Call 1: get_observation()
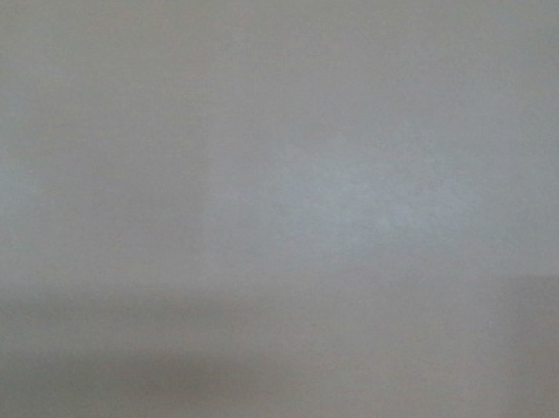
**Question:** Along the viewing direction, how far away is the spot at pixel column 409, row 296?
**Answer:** 58.3 cm.

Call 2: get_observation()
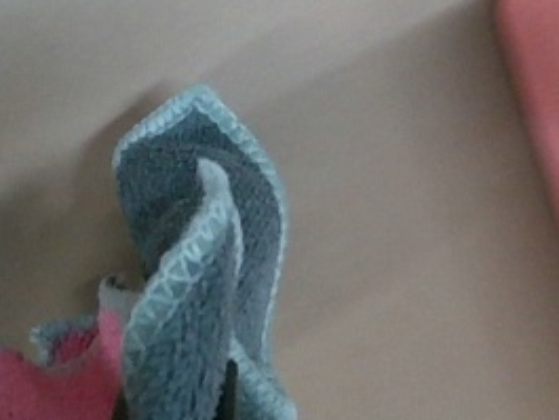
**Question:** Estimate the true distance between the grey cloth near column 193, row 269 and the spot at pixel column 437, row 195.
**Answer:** 16.8 cm.

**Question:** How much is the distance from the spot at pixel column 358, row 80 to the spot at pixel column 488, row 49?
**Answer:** 4.8 cm.

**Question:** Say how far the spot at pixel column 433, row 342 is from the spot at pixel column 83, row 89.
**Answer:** 15.0 cm.

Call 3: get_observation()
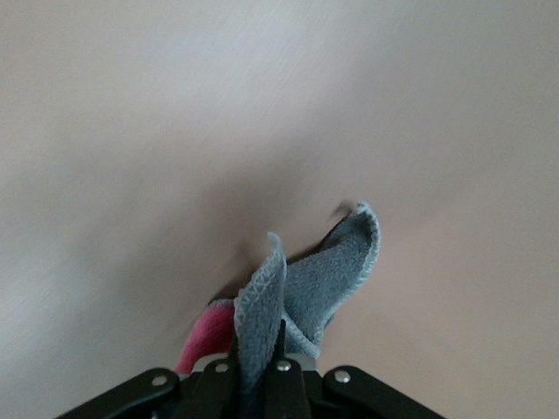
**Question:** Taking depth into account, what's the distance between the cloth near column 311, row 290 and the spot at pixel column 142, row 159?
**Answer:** 9.4 cm.

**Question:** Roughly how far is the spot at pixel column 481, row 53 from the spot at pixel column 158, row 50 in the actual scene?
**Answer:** 15.0 cm.

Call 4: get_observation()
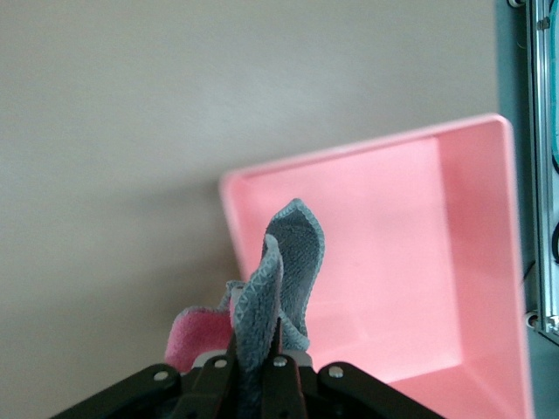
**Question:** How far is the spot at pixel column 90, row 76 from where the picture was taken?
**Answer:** 33.7 cm.

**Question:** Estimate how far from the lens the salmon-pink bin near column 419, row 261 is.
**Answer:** 40.2 cm.

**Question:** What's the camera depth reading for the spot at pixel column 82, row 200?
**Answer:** 36.0 cm.

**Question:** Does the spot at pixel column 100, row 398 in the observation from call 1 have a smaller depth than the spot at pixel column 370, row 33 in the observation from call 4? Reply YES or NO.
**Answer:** NO.

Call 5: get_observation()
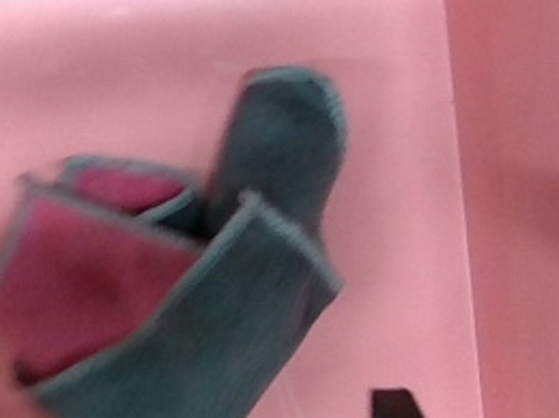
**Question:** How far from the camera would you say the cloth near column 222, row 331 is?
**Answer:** 30.0 cm.

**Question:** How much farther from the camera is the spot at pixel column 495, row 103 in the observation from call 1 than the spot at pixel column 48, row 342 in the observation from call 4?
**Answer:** 21.0 cm.

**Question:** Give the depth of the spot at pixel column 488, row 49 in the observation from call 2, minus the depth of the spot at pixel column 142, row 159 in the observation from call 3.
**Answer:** 11.8 cm.

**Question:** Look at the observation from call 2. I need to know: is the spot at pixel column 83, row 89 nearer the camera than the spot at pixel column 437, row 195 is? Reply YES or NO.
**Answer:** YES.

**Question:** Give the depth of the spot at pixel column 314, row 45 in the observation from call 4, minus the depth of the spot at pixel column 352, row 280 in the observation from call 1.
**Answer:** -23.7 cm.

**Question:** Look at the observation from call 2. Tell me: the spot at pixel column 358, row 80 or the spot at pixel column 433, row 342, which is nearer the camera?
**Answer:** The spot at pixel column 358, row 80.

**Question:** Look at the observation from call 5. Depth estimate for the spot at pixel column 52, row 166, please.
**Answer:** 31.9 cm.

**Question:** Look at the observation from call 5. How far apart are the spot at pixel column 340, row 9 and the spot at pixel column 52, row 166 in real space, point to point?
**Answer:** 12.8 cm.

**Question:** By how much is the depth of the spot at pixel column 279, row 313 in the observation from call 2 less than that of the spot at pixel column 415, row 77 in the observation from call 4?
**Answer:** 9.3 cm.

